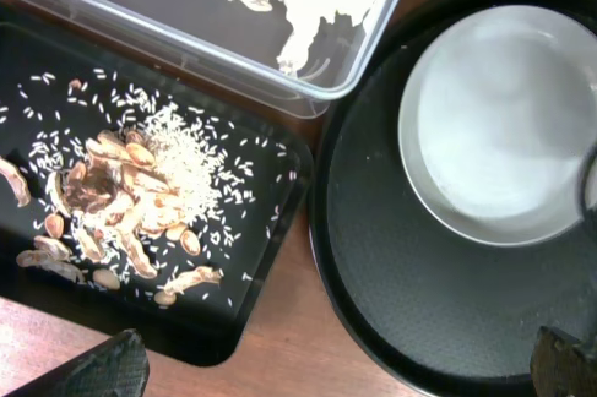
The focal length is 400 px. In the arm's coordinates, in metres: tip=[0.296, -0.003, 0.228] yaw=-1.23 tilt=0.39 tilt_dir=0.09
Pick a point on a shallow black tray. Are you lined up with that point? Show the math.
Shallow black tray: at (190, 331)
Spot straight below the gripper: (313, 228)
Gap right in the picture ≈ -0.099 m
Gap up in the picture ≈ -0.086 m
Picture right, in the arm's axes = (cos(yaw), sin(yaw)) = (cos(-1.23), sin(-1.23)) = (0.334, -0.942)
Picture up, in the arm's axes = (-sin(yaw), cos(yaw)) = (0.942, 0.334)
Move = gap right · picture right + gap up · picture up = -0.099 · (0.334, -0.942) + (-0.086) · (0.942, 0.334) = (-0.114, 0.065) m
Goal = tip + move = (0.296, -0.003) + (-0.114, 0.065) = (0.182, 0.062) m
Distance to move = √((-0.114)² + 0.065²) = 0.131 m
Lined up (within 0.02 m)? 0.131 ≥ 0.02, so no
